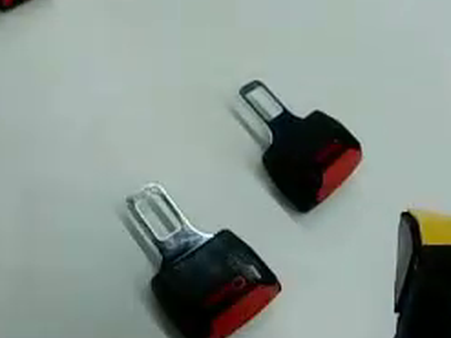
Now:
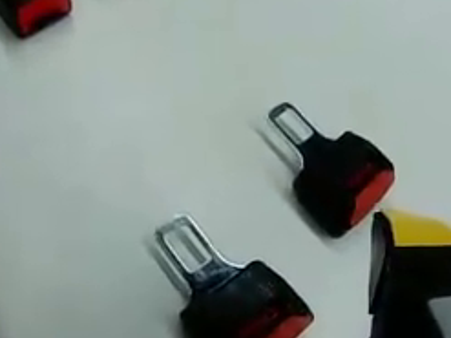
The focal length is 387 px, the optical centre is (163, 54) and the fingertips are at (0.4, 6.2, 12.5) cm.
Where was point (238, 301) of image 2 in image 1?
[207, 269]
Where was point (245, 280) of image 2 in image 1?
[214, 248]
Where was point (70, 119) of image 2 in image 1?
[46, 90]
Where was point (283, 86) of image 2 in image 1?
[256, 66]
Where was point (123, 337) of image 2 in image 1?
[93, 305]
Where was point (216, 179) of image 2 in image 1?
[187, 151]
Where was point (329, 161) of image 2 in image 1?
[297, 138]
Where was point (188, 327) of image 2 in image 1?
[159, 295]
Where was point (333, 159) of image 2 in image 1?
[301, 136]
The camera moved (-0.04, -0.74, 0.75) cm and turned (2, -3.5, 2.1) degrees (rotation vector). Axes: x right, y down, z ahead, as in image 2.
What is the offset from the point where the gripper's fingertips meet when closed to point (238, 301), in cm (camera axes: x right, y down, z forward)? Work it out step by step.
Match in image 1: (207, 269)
Lens distortion: too large to triangulate
Depth ≈ 14.5 cm
Right of the camera ≈ 3.3 cm
Down from the camera ≈ 11.1 cm
Offset = (right, down, depth) − fingertips = (3.3, 11.1, 14.5) − (0.4, 6.2, 12.5) = (2.9, 4.9, 2.0) cm
If I closed now, would that point be between the fingertips? no
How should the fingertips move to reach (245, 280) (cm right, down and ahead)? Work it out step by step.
Match in image 1: (214, 248)
Lens distortion: too large to triangulate
Depth ≈ 15.4 cm
Right of the camera ≈ 3.8 cm
Down from the camera ≈ 10.5 cm
Offset = (right, down, depth) − fingertips = (3.8, 10.5, 15.4) − (0.4, 6.2, 12.5) = (3.4, 4.3, 2.9) cm
If I closed now, would that point be between the fingertips? no
